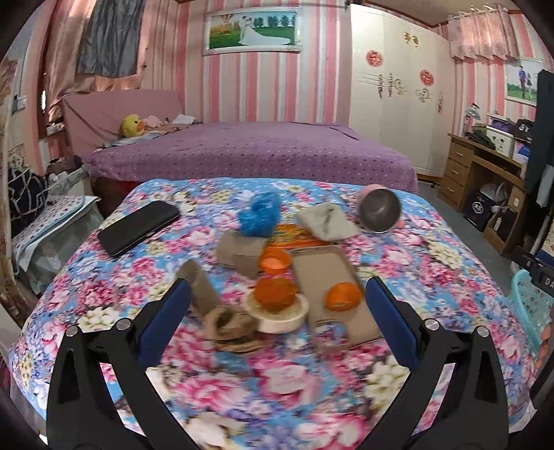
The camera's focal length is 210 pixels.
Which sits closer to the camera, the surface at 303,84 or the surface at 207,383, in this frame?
Between the surface at 303,84 and the surface at 207,383, the one that comes first in depth is the surface at 207,383.

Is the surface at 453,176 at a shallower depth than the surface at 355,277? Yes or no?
no

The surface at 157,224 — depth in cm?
The picture puts the surface at 157,224 at a depth of 31.5 cm.

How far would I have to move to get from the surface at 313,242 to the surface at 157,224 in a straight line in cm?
A string stretched from the surface at 313,242 to the surface at 157,224 would measure 25.0 cm.

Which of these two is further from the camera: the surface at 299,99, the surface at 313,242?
Looking at the surface at 299,99 and the surface at 313,242, the one further back is the surface at 299,99.

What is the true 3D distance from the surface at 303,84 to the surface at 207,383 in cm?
Measured in 3D, the distance from the surface at 303,84 to the surface at 207,383 is 302.7 cm.

